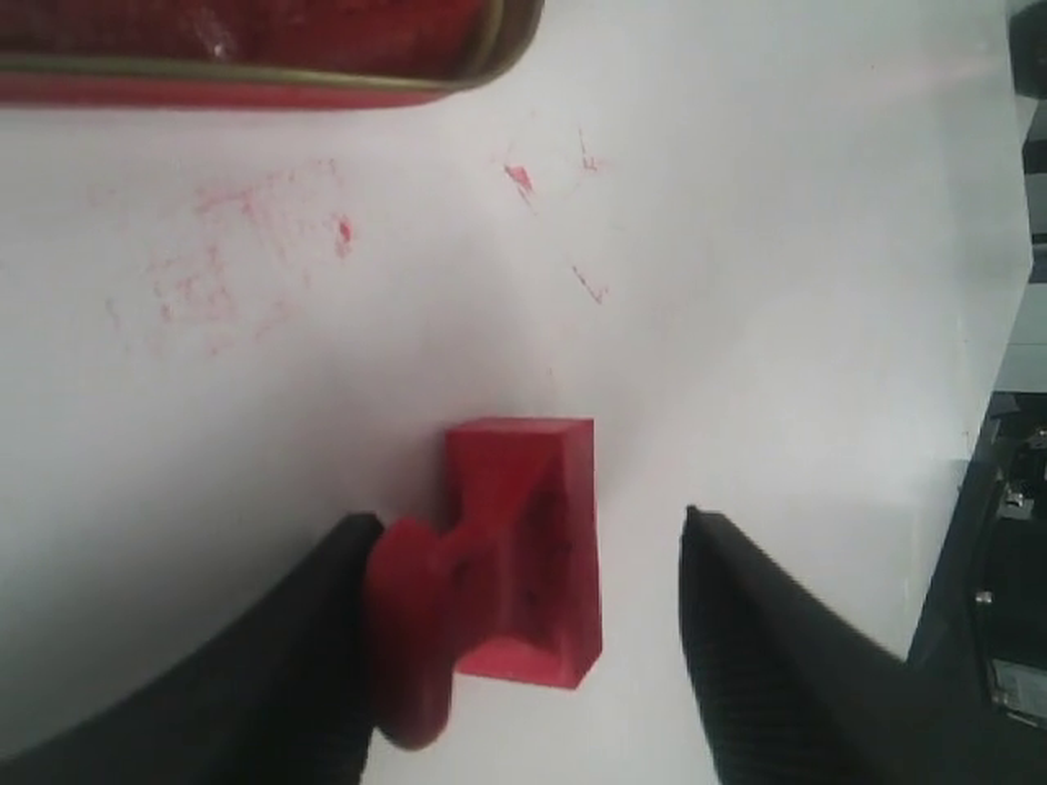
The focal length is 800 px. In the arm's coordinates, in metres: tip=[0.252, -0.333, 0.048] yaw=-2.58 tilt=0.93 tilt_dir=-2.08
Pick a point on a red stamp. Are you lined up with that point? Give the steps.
Red stamp: pixel (521, 565)
Where the gripper would land if it went straight down: (522, 568)
Error right in the picture ≈ 0.000 m
Error up in the picture ≈ 0.000 m
Picture right, in the arm's axes = (cos(yaw), sin(yaw)) = (cos(-2.58), sin(-2.58)) = (-0.846, -0.533)
Picture up, in the arm's axes = (-sin(yaw), cos(yaw)) = (0.533, -0.846)
Move = error right · picture right + error up · picture up = 0.000 · (-0.846, -0.533) + 0.000 · (0.533, -0.846) = (0.000, 0.000) m
New position = tip + move = (0.252, -0.333) + (0.000, 0.000) = (0.252, -0.333) m
Length of the move = √(0.000² + 0.000²) = 0.000 m
Lined up (within 0.02 m)? 0.000 < 0.02, so yes
